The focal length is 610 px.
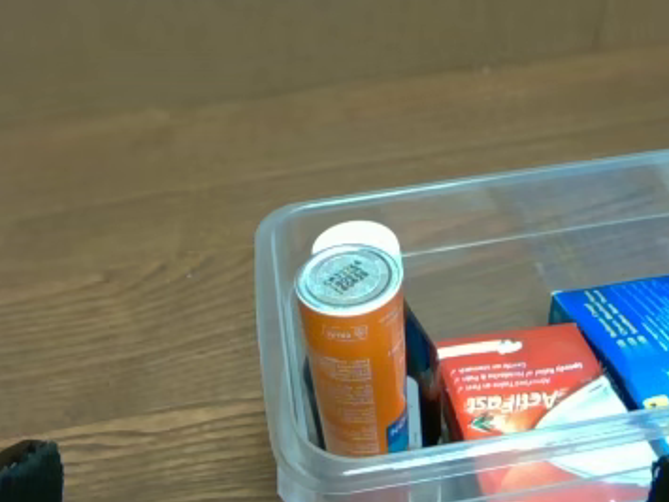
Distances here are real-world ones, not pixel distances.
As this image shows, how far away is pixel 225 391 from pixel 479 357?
0.129 meters

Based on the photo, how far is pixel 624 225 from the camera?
287 mm

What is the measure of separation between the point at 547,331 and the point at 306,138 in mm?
299

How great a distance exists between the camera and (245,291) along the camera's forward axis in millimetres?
370

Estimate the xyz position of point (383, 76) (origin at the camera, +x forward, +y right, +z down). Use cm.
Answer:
(61.2, 4.9, -17.4)

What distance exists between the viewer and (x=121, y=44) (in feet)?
1.826

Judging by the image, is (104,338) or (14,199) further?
(14,199)

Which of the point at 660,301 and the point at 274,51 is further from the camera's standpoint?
the point at 274,51

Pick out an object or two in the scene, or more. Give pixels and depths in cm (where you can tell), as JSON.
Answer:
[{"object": "container", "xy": [294, 268]}, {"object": "orange bottle", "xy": [355, 357], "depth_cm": 15.4}]

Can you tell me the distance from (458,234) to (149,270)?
212 mm

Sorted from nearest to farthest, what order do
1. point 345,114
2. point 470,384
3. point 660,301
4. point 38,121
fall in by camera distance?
point 470,384 → point 660,301 → point 345,114 → point 38,121

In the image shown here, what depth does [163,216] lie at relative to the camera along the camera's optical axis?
0.444 metres

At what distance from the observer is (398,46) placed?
1.964 feet

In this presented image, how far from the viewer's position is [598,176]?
0.269 metres

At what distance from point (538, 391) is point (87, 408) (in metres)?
0.218

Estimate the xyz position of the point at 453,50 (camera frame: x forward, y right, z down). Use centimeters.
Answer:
(60.8, 11.9, -20.0)

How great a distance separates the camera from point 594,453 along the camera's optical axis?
0.185 metres

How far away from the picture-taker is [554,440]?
0.545 ft
